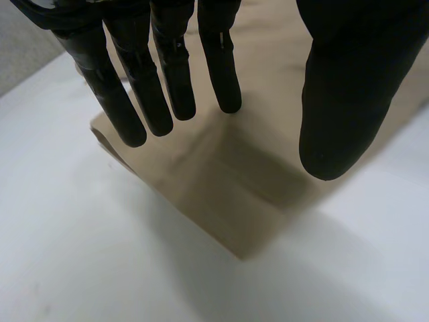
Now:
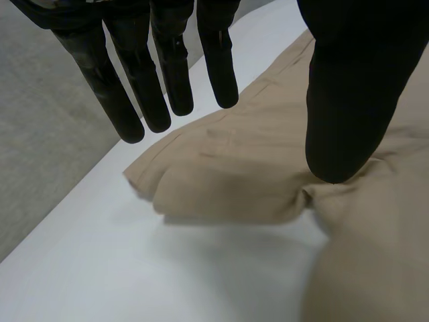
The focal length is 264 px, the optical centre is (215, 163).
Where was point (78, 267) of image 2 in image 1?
[25, 132]
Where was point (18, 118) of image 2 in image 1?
out of view
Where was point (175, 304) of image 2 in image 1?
[100, 148]
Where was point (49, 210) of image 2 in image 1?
[0, 95]
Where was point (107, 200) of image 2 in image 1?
[59, 87]
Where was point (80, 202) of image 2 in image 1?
[32, 89]
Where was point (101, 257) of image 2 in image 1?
[47, 124]
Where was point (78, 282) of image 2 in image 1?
[24, 141]
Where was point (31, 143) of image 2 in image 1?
out of view
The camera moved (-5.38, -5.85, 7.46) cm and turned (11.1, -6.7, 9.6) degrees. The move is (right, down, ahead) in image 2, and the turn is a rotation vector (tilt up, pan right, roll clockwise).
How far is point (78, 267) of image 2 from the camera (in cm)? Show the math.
Same point in image 1: (25, 132)
Lens distortion: small
Corrected for the turn = (25, 132) rotated by (-11.1, 6.7, -9.6) degrees = (69, 211)
Shift in y = 211 − 267 = -56 px
Pixels from centre = 211 − 163 = 48 px
Depth = (focal length × move down − pixels from centre × move ahead) / shift = (264 × (-5.85) − 48 × 7.46) / (-56) = (-1544.4 − 358.08) / (-56) = -1902.48 / (-56) = 34.0 cm
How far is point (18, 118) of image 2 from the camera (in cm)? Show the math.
Same point in image 1: out of view, so can't triangulate
Depth by eye ≈ 52.0 cm
